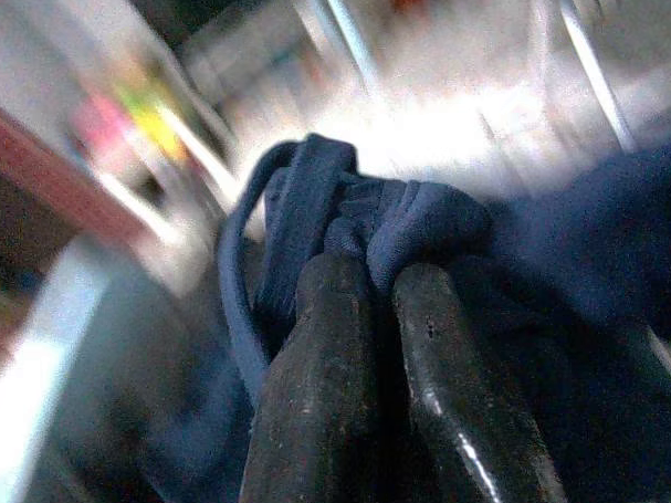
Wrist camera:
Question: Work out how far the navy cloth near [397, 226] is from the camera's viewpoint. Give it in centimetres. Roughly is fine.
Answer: 9 centimetres, roughly.

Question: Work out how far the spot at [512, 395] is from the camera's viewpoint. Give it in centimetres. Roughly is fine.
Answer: 6 centimetres, roughly.

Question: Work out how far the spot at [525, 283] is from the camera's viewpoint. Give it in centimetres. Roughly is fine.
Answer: 11 centimetres, roughly.

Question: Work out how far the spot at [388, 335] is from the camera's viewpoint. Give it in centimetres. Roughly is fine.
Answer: 8 centimetres, roughly.

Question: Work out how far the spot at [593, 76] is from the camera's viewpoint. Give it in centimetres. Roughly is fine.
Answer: 76 centimetres, roughly.

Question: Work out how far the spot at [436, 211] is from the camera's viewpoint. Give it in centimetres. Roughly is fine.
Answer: 10 centimetres, roughly.

